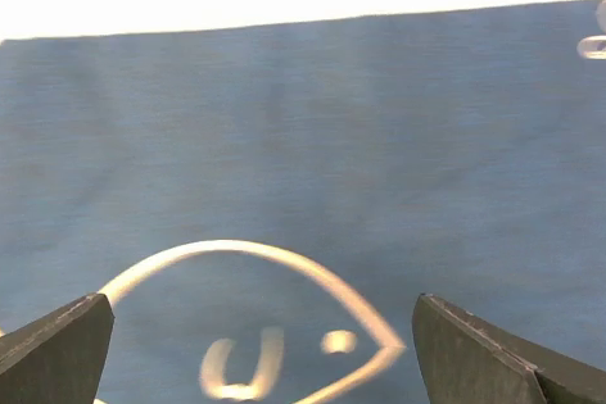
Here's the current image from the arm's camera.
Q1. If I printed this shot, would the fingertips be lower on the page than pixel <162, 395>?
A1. no

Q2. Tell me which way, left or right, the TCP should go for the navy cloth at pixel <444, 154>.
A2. right

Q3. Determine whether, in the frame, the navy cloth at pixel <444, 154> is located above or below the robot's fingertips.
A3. above

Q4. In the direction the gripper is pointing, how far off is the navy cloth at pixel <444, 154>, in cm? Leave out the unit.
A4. 13.2

